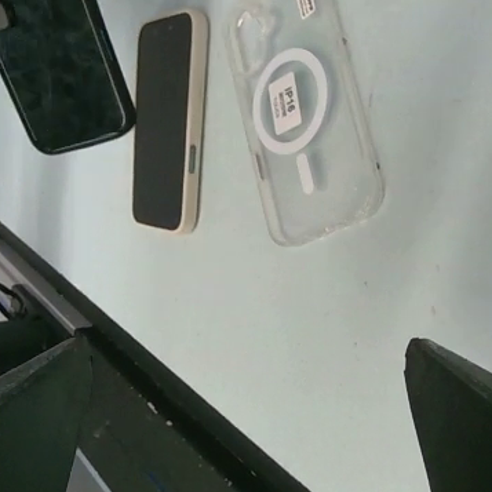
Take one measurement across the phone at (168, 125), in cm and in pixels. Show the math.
Real span ≈ 14.6 cm
Edges: (164, 229), (174, 14)
Apparent span = √((174 − 164)² + (229 − 14)²) = 215 px
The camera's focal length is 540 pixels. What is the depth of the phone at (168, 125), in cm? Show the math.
Distance = focal length × real span / apparent span = 540 × 14.6 / 215 = 36.7 cm
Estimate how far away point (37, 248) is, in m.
0.610
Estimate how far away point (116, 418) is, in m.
0.491
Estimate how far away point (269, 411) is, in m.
0.342
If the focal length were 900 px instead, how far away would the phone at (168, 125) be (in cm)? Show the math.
Distance = focal length × real span / apparent span = 900 × 14.6 / 215 = 61.1 cm
